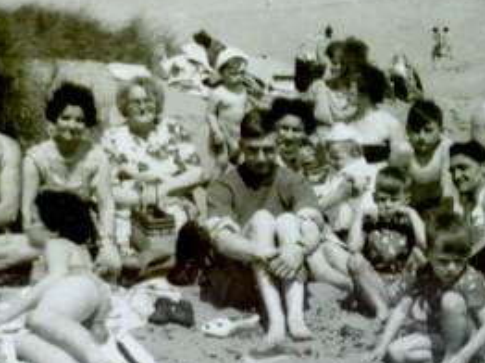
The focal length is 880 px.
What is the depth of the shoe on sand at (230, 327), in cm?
418.0
